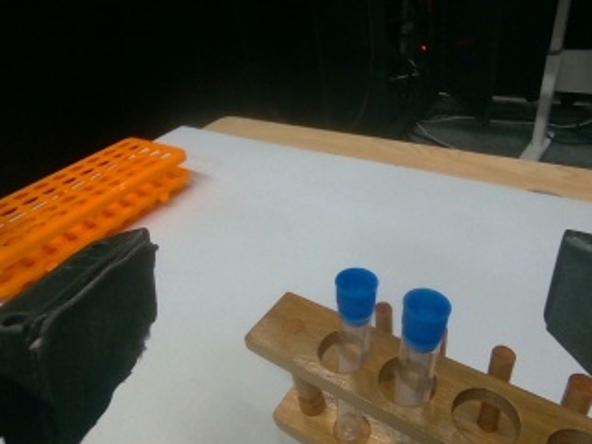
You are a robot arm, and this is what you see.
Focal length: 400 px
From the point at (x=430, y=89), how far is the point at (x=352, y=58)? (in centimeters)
about 68.4 centimeters
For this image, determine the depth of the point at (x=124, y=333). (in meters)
about 0.080 meters
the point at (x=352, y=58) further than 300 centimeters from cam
no
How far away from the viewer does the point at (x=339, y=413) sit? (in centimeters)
about 20.5 centimeters
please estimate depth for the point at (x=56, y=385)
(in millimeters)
about 62 millimeters
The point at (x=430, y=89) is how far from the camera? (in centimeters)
about 201.1 centimeters
